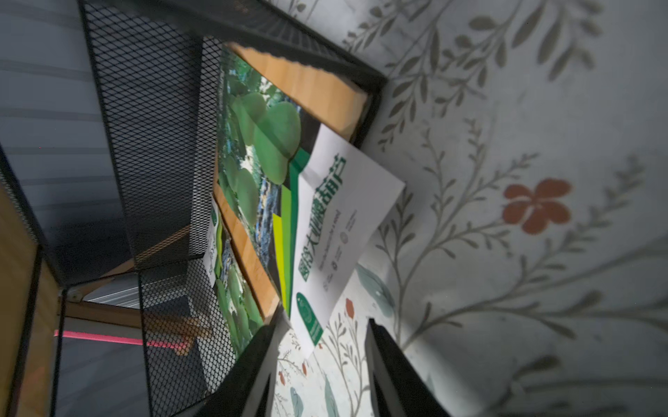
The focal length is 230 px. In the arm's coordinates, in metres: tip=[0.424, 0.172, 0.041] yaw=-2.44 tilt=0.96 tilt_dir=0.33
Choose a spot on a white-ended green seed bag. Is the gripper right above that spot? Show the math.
White-ended green seed bag: pixel (332, 223)
Spot straight below the gripper: (376, 310)
Error right in the image ≈ -0.007 m
Error up in the image ≈ 0.043 m
Image right, in the arm's axes = (cos(yaw), sin(yaw)) = (cos(-2.44), sin(-2.44)) = (-0.764, -0.645)
Image up, in the arm's axes = (-sin(yaw), cos(yaw)) = (0.645, -0.764)
Move = error right · image right + error up · image up = -0.007 · (-0.764, -0.645) + 0.043 · (0.645, -0.764) = (0.033, -0.028) m
Goal = tip + move = (0.424, 0.172) + (0.033, -0.028) = (0.457, 0.144) m
Length of the move = √(0.033² + (-0.028)²) = 0.043 m
Lined up (within 0.02 m)? 0.043 ≥ 0.02, so no
